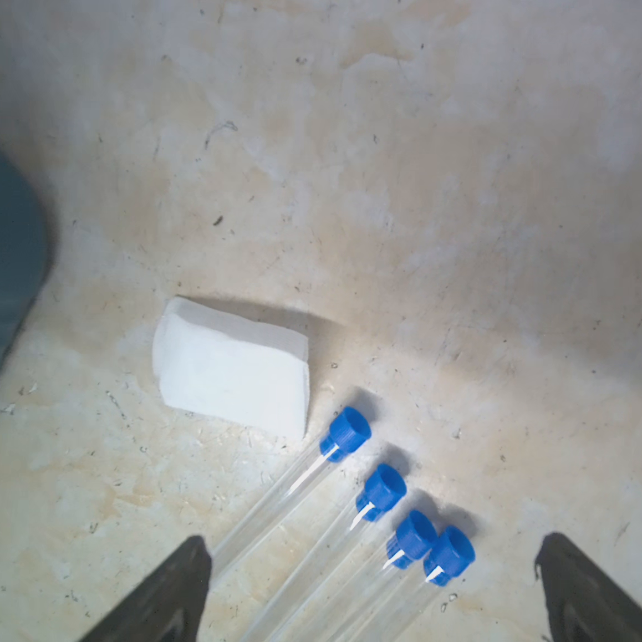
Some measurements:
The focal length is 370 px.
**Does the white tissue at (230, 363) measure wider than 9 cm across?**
No.

